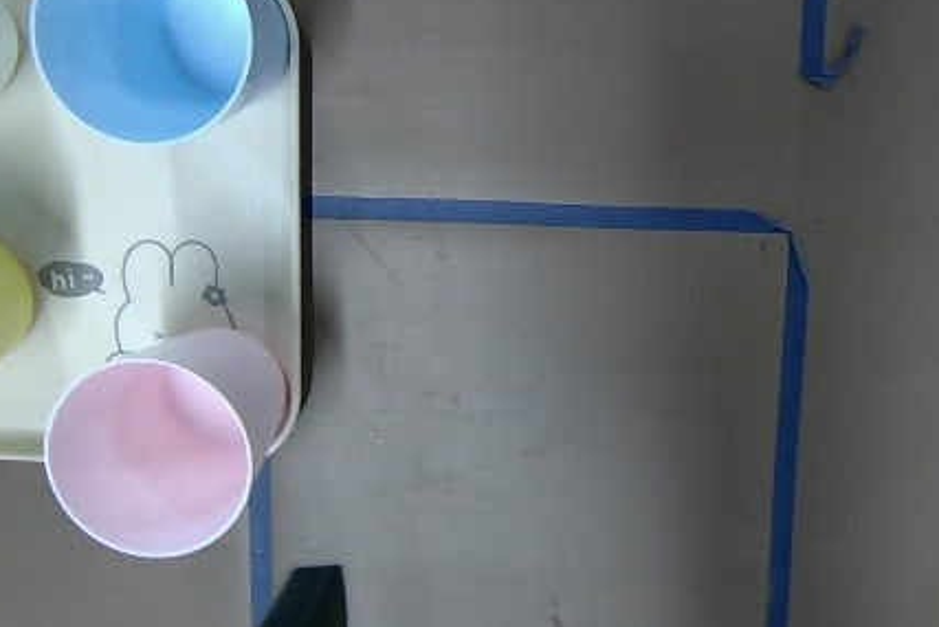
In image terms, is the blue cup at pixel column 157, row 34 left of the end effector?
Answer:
Yes
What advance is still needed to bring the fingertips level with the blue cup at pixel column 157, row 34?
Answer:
276mm
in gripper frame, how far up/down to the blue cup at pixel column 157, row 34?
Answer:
104mm up
